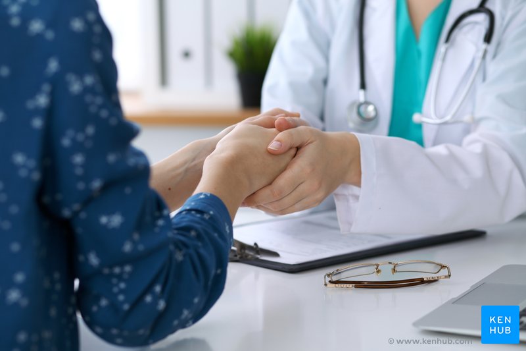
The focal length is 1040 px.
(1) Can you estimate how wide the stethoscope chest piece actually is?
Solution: about 47 mm
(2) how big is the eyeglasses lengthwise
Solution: about 128 mm
